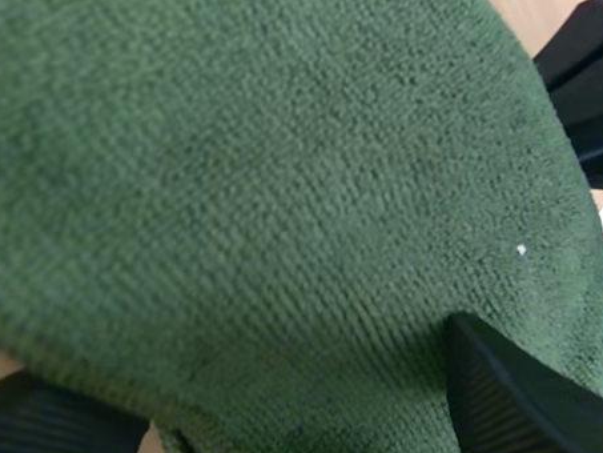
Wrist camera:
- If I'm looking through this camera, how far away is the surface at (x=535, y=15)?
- 24.9 centimeters
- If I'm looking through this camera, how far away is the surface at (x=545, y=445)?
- 6.3 centimeters
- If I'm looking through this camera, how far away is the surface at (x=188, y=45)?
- 8.2 centimeters
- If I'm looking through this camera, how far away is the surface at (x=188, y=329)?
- 8.5 centimeters
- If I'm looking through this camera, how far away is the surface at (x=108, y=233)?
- 7.9 centimeters
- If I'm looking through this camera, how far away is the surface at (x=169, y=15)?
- 8.1 centimeters
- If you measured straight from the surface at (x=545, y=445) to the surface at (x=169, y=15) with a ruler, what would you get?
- 8.1 centimeters
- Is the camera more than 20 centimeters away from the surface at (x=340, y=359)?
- nope
